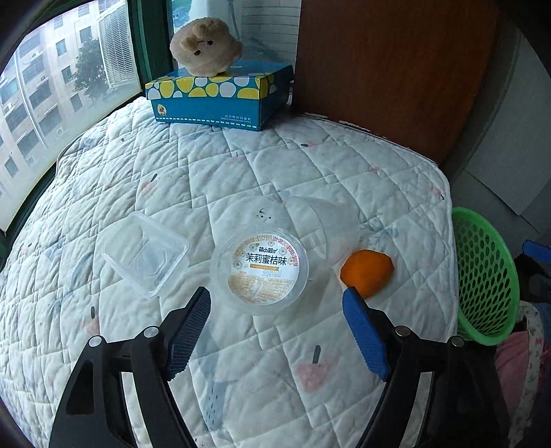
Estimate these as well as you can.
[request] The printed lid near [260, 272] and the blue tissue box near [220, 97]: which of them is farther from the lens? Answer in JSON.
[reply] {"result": "blue tissue box"}
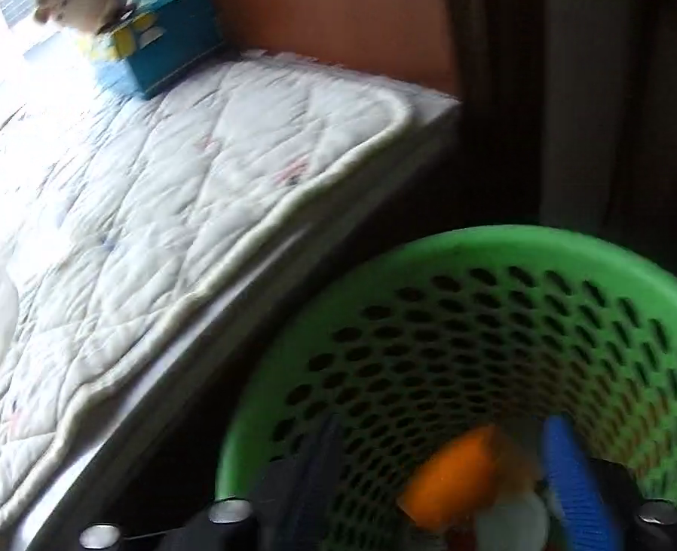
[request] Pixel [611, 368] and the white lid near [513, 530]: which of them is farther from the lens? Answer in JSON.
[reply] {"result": "white lid near [513, 530]"}
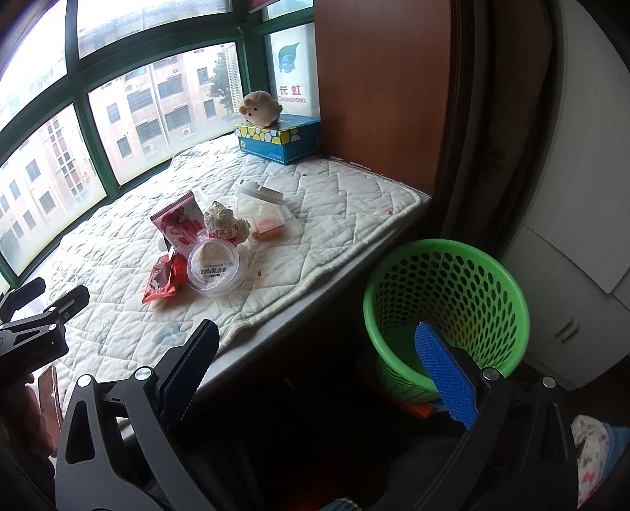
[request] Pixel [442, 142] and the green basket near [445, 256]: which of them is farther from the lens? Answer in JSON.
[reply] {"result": "green basket near [445, 256]"}
